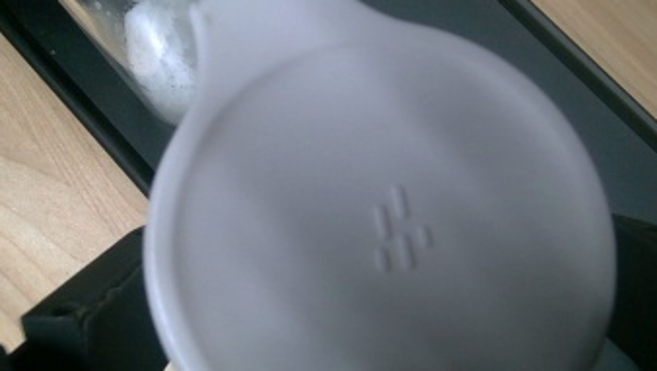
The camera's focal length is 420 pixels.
Prompt: Point (115,199) is how far from the camera (cm)? Format: JSON
Response: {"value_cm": 17.3}

Prompt: I'm trying to figure out if point (626,333) or point (65,257) is closer to the camera. Which? Format: JSON
Response: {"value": "point (626,333)"}

Prompt: Which is farther away in this picture, point (0,169) or point (560,12)? Format: JSON
Response: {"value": "point (560,12)"}

Prompt: How far does the camera sit from point (32,68) (cm)? Format: JSON
Response: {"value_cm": 18.3}

Prompt: I want to know how far point (26,286) is from the camera. (in cm) Format: JSON
Response: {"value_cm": 16.4}

Prompt: Determine the distance from point (560,12) to point (32,68). (in cm) Format: JSON
Response: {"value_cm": 24.4}

Prompt: How far apart are point (26,286) and point (65,257) in real space, point to point (cm)? Format: JSON
Response: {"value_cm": 1.7}

